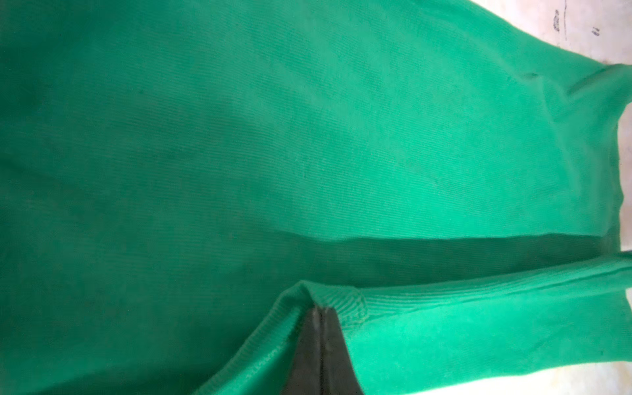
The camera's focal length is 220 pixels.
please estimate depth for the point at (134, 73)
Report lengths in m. 0.105m.
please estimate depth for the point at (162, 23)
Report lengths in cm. 10.8cm from the camera.
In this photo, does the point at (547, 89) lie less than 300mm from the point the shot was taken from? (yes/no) Yes
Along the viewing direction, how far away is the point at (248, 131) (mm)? About 118mm from the camera.
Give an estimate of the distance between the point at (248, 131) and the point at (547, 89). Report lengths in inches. roughly 10.3in
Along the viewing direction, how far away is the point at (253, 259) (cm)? Roughly 12.0cm.
